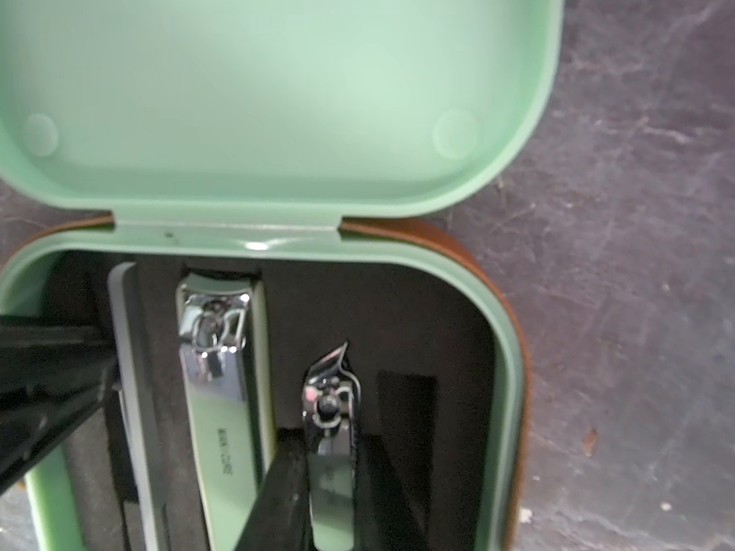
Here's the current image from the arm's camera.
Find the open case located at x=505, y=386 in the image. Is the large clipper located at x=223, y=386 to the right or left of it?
left
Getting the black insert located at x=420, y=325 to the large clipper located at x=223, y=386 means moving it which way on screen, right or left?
left
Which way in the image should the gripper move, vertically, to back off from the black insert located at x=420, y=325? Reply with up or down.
down
